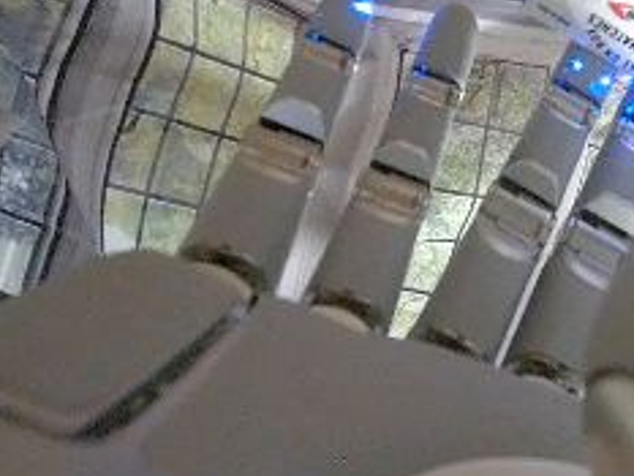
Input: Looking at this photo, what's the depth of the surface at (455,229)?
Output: 647 millimetres.
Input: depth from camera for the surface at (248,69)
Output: 684 millimetres.
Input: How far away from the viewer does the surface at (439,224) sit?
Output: 643 millimetres.
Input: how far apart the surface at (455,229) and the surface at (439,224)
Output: 20 millimetres.
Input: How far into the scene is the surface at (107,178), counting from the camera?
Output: 693 millimetres.
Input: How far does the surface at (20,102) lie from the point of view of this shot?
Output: 741 millimetres.
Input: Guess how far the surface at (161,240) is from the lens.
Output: 684 millimetres.
